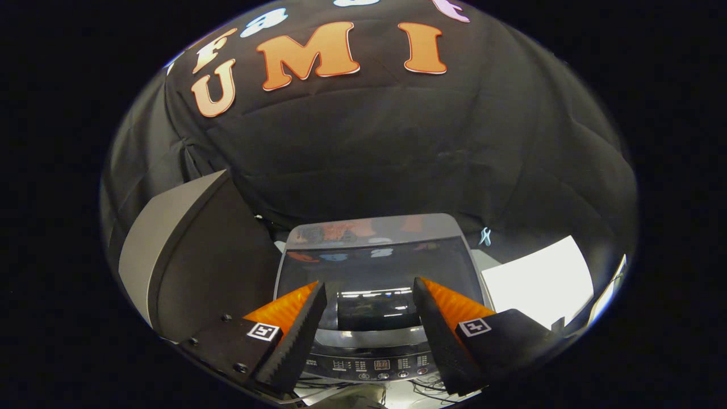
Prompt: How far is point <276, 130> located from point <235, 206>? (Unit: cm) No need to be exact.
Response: 52 centimetres

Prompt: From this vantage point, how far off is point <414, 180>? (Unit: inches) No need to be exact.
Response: 32 inches

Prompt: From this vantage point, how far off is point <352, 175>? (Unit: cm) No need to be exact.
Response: 80 centimetres

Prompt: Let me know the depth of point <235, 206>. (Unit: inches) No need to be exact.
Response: 11 inches

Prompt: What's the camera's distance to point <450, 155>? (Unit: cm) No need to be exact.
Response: 72 centimetres

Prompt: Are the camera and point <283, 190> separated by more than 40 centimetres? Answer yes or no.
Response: yes

